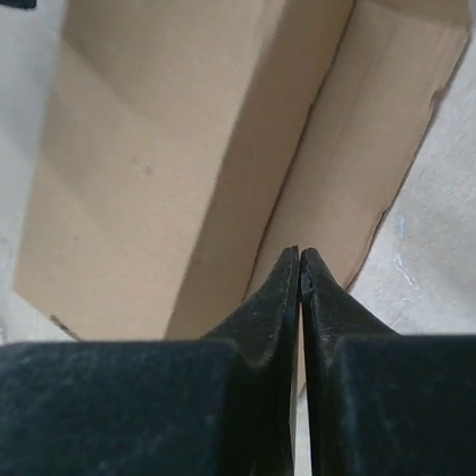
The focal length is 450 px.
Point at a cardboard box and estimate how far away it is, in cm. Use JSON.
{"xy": [183, 168], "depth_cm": 15.8}
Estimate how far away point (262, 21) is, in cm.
13.9
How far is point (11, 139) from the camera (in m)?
0.279
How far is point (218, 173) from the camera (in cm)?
15.3
